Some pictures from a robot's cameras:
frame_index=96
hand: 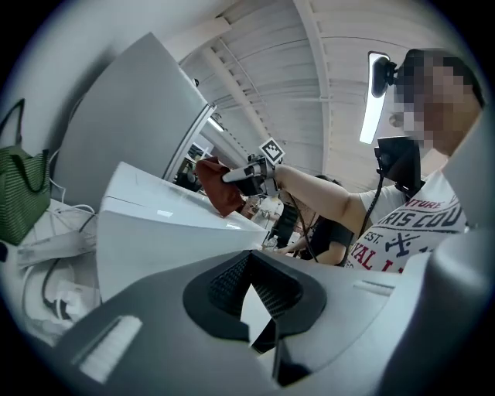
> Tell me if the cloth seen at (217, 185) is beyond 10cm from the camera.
Yes
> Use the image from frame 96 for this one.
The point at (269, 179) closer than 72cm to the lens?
Yes
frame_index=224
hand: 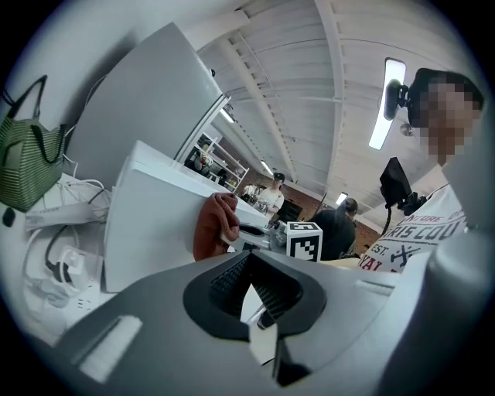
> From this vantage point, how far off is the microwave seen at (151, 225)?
13.4cm
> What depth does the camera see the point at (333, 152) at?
202.0cm
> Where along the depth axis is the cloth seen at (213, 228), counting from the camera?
19.8cm
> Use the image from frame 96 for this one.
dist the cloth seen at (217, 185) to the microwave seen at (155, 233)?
19.4cm
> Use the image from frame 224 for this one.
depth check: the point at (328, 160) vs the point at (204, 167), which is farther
The point at (328, 160)
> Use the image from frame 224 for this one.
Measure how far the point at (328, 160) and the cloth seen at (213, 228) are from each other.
336.8cm
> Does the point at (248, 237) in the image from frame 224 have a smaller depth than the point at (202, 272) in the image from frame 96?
No
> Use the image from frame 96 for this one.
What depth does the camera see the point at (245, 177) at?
29.9cm
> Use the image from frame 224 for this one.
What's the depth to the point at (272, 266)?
7.6cm
